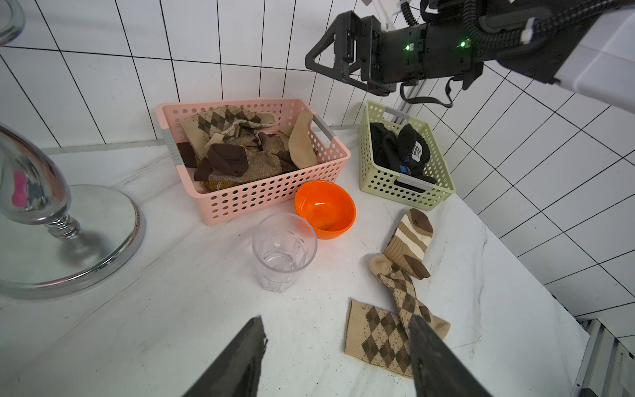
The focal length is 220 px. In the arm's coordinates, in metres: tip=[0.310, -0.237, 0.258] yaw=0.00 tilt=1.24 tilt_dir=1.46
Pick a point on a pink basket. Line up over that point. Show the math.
Pink basket: at (268, 202)
Spot straight below the gripper: (264, 385)
Error right in the picture ≈ -0.041 m
Error up in the picture ≈ 0.244 m
Picture right, in the arm's axes = (cos(yaw), sin(yaw)) = (cos(0.00), sin(0.00)) = (1.000, 0.000)
Picture up, in the arm's axes = (-sin(yaw), cos(yaw)) = (0.000, 1.000)
Move = error right × picture right + error up × picture up = -0.041 × (1.000, 0.000) + 0.244 × (0.000, 1.000) = (-0.041, 0.244) m
New position = tip + move = (0.310, -0.237) + (-0.041, 0.244) = (0.269, 0.007) m
Distance to move = √((-0.041)² + 0.244²) = 0.247 m
Already lined up (within 0.02 m)? 0.247 ≥ 0.02, so no
